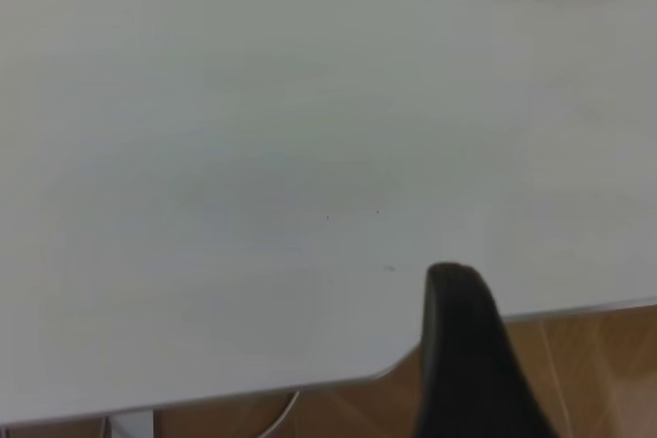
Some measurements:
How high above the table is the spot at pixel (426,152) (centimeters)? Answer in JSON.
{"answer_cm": 0.0}
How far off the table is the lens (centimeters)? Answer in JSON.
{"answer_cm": 46.9}
